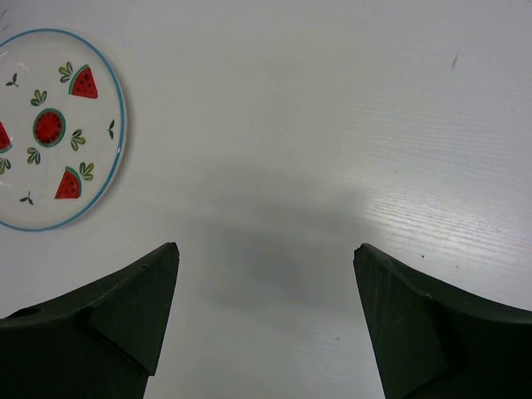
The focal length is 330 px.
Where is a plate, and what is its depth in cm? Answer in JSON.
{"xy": [61, 99], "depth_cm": 33.0}
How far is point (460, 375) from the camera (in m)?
0.07
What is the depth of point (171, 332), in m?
0.30
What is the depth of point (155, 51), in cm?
31.3
